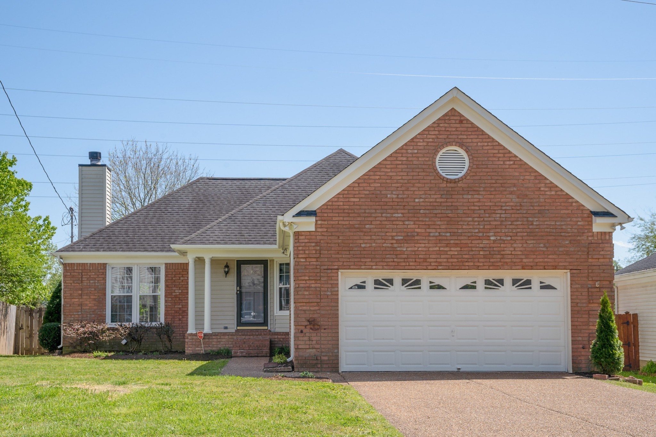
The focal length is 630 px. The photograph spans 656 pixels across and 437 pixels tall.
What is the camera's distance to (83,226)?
21.3 meters

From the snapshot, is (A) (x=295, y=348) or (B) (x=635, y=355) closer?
(A) (x=295, y=348)

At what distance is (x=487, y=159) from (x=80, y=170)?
46.7 feet

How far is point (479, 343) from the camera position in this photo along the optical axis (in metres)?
13.7

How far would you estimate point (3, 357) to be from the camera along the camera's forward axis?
18344 mm

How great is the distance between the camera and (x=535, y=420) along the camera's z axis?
27.2ft

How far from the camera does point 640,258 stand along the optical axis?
44656 mm

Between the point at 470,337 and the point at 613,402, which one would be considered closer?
the point at 613,402

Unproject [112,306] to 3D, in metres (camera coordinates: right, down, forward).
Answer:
(-6.50, 2.67, 19.16)

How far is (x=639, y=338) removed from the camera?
20.0 metres

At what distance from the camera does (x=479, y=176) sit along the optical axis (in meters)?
13.8

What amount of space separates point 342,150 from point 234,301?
6585mm

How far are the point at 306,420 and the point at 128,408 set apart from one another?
2.44 m

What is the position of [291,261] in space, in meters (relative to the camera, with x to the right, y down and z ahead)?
(-0.81, 0.97, 14.23)

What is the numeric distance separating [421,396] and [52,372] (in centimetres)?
777

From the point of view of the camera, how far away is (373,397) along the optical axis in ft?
32.7

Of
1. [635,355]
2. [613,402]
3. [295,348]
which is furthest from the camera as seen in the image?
[635,355]

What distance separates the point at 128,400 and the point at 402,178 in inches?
288

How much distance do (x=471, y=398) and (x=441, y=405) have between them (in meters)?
0.88

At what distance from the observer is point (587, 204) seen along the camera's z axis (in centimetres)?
1384

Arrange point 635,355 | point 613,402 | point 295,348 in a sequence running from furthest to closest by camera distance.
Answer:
point 635,355 > point 295,348 > point 613,402

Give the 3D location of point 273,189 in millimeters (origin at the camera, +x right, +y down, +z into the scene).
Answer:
(-1776, -943, 20734)

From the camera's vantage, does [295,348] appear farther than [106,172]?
No
